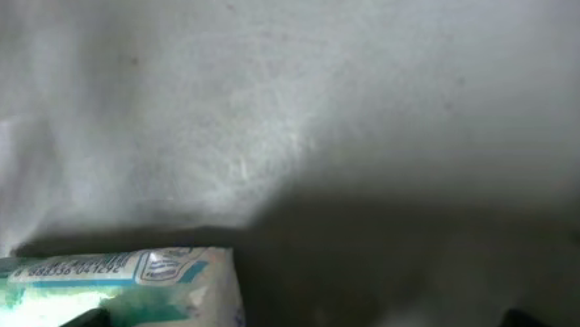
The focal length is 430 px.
Need depth of the spot at pixel <7, 219> from the camera. 12.2 centimetres
what depth is the spot at pixel <305, 122> at 9.5 centimetres
How far is the spot at pixel <180, 82> from me, looking through this camera? 10.2 centimetres
How far is the spot at pixel <5, 5> from where the picture was taken? 11.1 centimetres
The spot at pixel <374, 258> is how far from the camera? 9.5 centimetres
